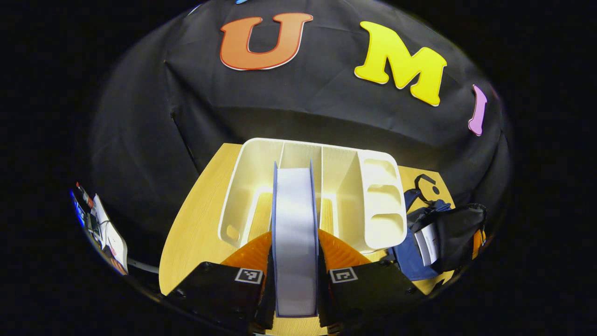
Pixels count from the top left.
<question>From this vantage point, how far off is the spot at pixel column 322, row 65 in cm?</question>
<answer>Its depth is about 31.1 cm.</answer>
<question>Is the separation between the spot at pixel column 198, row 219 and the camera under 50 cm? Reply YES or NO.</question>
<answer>YES.</answer>
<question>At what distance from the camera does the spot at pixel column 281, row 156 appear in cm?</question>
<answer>The camera is 29.6 cm from the spot at pixel column 281, row 156.</answer>
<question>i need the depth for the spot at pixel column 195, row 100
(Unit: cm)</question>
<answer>The camera is 40.1 cm from the spot at pixel column 195, row 100.</answer>
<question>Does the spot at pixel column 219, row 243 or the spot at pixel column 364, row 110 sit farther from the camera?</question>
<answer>The spot at pixel column 364, row 110 is further.</answer>
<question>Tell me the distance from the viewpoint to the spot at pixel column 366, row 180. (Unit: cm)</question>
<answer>The camera is 26.4 cm from the spot at pixel column 366, row 180.</answer>
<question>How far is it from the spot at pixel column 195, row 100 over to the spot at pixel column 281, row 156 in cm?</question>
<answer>The distance is about 45.7 cm.</answer>
